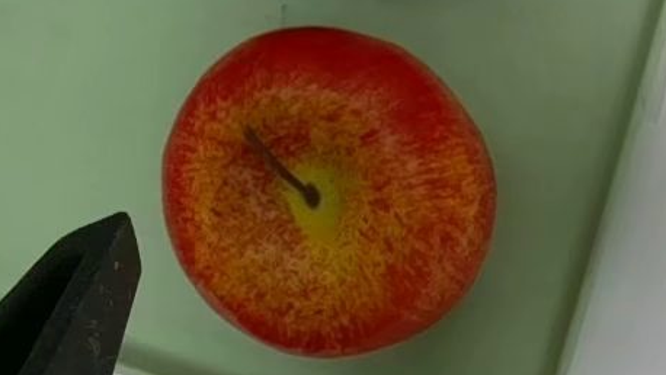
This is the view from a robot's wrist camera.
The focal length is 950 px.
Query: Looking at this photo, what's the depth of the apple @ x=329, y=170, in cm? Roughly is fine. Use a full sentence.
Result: The apple @ x=329, y=170 is at a depth of 21 centimeters.
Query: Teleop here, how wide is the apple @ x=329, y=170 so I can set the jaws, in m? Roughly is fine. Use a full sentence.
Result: Side to side, the width of the apple @ x=329, y=170 is about 0.07 meters.
